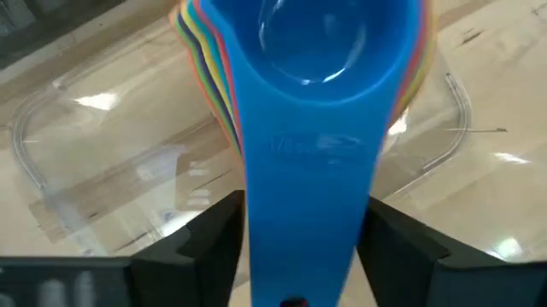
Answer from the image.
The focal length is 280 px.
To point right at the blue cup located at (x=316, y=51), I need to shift 0.1 centimeters right and 5.6 centimeters up.
